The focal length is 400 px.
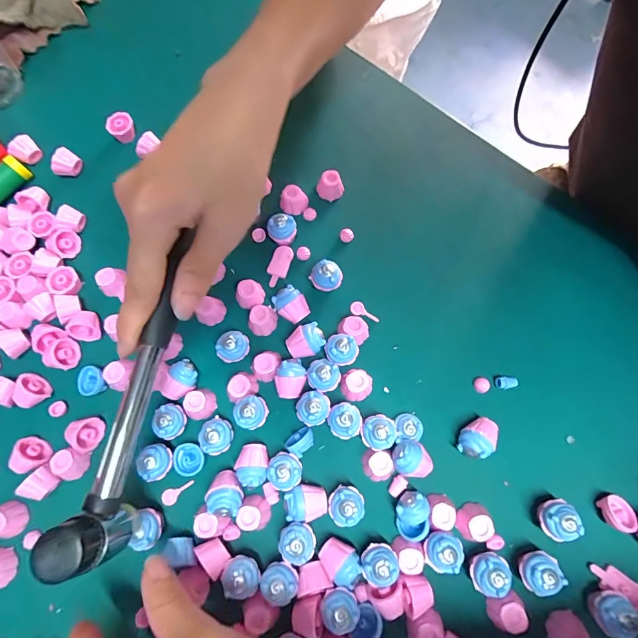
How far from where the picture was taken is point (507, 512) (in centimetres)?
23.7

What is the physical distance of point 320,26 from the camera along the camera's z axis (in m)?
0.245

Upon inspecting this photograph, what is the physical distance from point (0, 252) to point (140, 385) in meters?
0.172

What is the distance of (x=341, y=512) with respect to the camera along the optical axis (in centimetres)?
22.0

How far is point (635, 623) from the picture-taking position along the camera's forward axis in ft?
0.651

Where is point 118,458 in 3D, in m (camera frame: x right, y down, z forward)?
(-0.099, 0.069, 0.195)

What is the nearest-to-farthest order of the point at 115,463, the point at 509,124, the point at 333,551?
the point at 115,463 → the point at 333,551 → the point at 509,124

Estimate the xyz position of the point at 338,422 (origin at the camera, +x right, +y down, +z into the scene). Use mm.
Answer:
(11, 61, 234)

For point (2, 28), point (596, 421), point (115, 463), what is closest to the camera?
point (115, 463)

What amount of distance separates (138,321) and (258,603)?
16.5 cm

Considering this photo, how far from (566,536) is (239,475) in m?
0.183

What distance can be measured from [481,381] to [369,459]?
0.291 ft

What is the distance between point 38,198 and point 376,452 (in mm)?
303

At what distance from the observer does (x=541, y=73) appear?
1.204 m

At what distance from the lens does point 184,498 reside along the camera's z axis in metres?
0.242

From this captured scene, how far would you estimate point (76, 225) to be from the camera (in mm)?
290

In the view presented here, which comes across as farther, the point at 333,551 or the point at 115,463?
the point at 333,551

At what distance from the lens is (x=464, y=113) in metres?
1.255

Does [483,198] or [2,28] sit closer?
[483,198]

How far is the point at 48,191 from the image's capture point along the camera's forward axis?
30.8cm

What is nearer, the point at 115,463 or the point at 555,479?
the point at 115,463

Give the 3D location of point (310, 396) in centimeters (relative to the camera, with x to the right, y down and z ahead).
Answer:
(-0.5, 4.7, 23.9)

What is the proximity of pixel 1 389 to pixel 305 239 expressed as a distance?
0.222 metres
